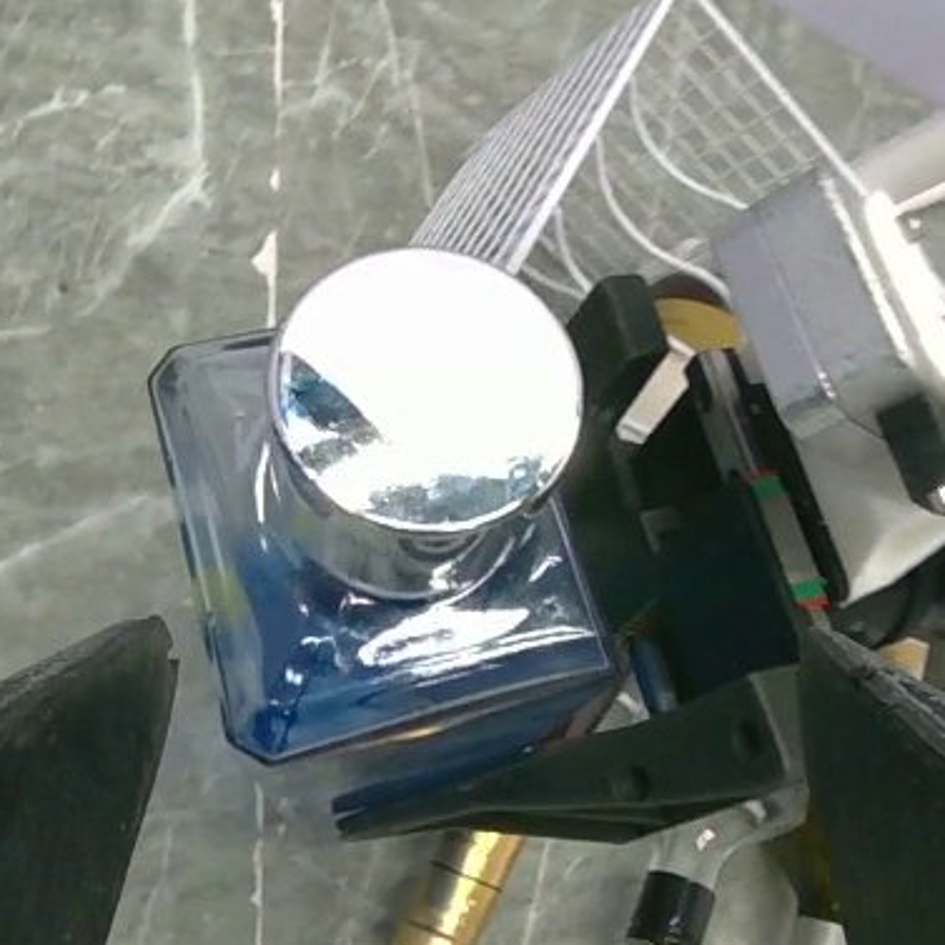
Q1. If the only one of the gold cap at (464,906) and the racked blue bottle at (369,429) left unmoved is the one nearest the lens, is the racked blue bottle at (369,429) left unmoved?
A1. Yes

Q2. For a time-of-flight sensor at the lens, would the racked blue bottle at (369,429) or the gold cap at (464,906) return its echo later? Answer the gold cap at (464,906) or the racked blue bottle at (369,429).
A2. The gold cap

